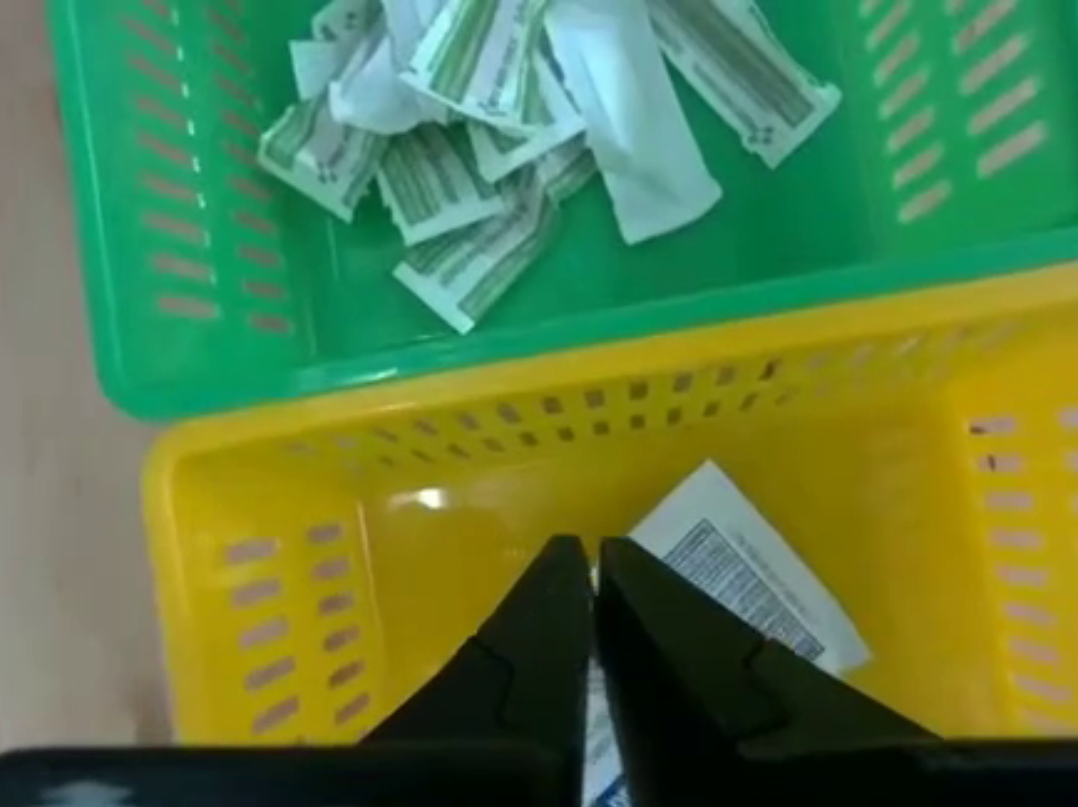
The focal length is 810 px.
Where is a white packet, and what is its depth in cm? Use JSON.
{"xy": [440, 197], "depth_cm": 16.3}
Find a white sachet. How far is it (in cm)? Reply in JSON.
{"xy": [661, 184], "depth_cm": 16.5}
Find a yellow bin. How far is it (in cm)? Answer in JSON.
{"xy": [969, 433], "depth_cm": 15.7}
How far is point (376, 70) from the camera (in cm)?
15.7
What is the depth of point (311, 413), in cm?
11.8
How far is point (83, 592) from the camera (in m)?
0.182
